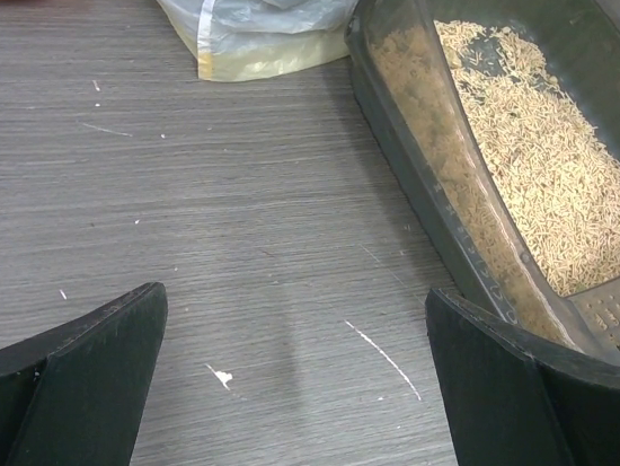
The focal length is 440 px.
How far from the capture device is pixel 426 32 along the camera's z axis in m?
0.292

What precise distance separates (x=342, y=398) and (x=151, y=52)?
1.026 ft

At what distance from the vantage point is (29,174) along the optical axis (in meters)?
0.312

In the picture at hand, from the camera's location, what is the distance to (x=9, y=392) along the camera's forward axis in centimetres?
6.7

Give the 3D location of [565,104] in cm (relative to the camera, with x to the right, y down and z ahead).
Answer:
(25.4, -12.8, 44.2)

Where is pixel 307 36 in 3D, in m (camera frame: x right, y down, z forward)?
(-0.003, -0.166, 0.377)

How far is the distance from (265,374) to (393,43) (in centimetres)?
24.7

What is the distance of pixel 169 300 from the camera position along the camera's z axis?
0.304 metres

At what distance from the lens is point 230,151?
0.351 m

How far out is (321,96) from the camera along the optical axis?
1.265ft

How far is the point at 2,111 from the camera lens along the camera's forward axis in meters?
0.322

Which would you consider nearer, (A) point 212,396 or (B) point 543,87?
(A) point 212,396

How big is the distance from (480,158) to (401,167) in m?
0.064

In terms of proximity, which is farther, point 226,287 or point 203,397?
point 226,287

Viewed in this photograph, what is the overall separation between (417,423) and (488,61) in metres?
0.339

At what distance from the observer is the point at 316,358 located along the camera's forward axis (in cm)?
31.3
